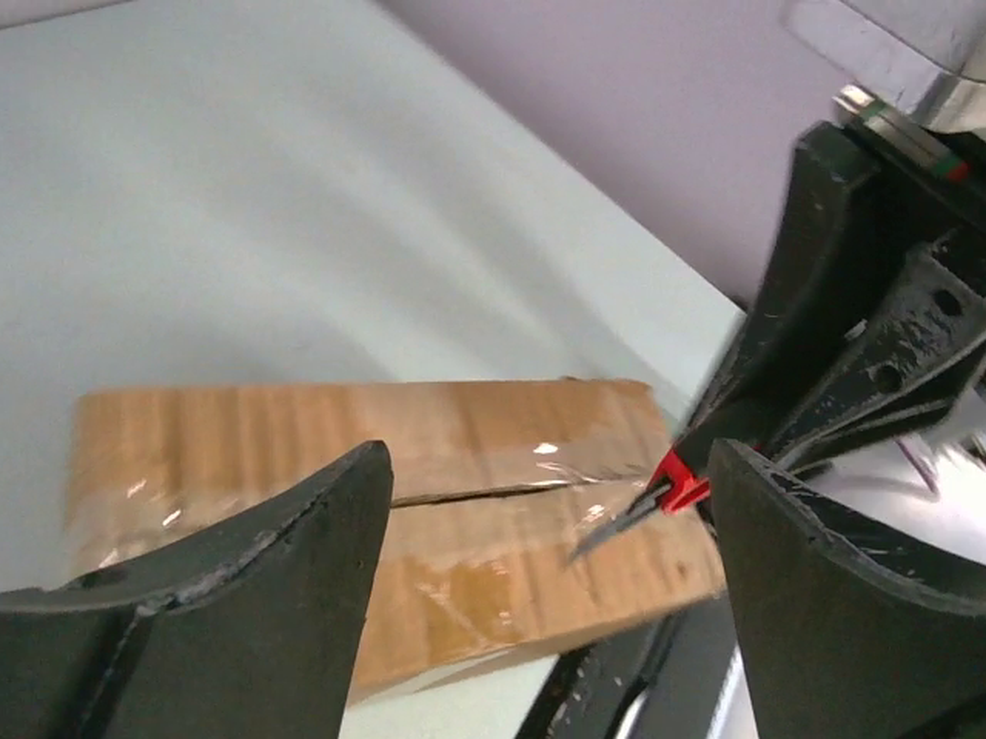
Input: How far away from the viewer does the box at x=524, y=458 sit in inches?
Output: 13.1 inches
Input: For alignment with the box at x=524, y=458, what lateral step should the arm take in inches?
Output: 0.6 inches to the left
